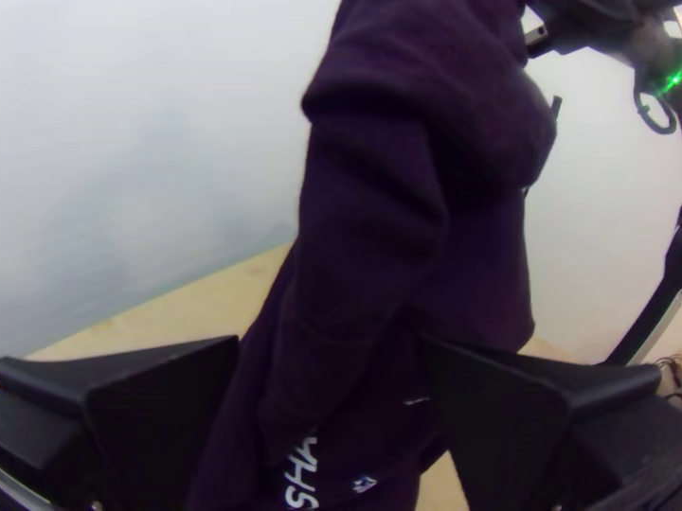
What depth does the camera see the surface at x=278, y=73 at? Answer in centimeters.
about 62.3 centimeters

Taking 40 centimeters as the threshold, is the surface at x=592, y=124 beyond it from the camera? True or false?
true

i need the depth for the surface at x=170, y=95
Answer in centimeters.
about 45.3 centimeters

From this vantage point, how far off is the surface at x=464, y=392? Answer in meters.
about 0.077 meters

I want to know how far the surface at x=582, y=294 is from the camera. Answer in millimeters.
about 1166 millimeters

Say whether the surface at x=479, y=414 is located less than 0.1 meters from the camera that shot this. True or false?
true

